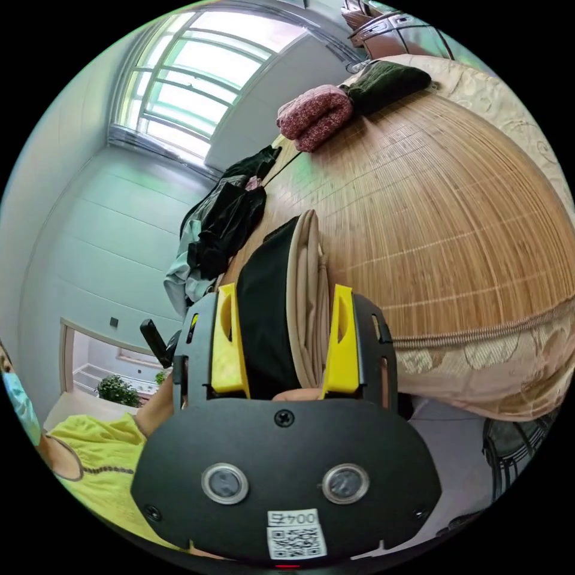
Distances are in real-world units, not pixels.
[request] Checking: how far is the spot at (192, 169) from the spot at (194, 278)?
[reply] 2347 millimeters
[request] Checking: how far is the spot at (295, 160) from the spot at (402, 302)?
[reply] 683 millimeters
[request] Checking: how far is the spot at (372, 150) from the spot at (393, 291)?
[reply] 328 millimeters
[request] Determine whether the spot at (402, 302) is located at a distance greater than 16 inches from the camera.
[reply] no
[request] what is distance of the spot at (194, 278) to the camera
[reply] 760 millimeters
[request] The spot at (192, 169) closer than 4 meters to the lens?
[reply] yes
